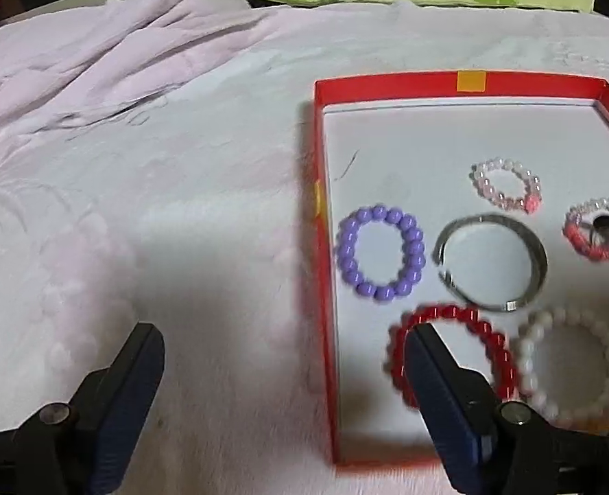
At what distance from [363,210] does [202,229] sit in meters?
0.103

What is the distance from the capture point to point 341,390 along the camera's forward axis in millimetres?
189

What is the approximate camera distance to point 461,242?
231 mm

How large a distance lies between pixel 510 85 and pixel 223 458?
0.335m

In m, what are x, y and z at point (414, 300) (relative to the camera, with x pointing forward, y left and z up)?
(0.213, -0.057, -0.028)

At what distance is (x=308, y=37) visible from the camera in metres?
0.429

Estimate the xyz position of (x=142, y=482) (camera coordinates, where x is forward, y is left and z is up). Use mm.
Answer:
(174, 78, -118)

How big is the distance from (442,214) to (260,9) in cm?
37.6

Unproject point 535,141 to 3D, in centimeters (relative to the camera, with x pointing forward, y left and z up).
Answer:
(27.6, -17.5, 7.7)

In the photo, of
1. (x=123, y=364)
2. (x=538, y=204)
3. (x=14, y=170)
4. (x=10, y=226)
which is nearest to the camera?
(x=123, y=364)

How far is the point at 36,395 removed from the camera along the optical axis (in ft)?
0.660

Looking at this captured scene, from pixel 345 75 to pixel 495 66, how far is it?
0.153 metres

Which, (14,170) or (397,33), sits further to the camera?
(397,33)

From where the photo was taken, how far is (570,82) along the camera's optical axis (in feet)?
0.956

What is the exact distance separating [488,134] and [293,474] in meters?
0.258

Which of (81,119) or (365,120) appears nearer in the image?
(365,120)

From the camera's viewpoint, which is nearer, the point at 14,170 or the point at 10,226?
the point at 10,226

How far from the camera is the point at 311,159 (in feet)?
0.977

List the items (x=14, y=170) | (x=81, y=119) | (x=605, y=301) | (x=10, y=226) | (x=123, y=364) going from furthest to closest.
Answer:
(x=81, y=119)
(x=14, y=170)
(x=10, y=226)
(x=605, y=301)
(x=123, y=364)

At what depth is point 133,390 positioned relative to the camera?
0.287 ft

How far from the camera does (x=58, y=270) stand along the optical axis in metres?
0.256

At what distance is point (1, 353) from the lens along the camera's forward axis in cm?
21.8

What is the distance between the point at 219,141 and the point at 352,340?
200 mm
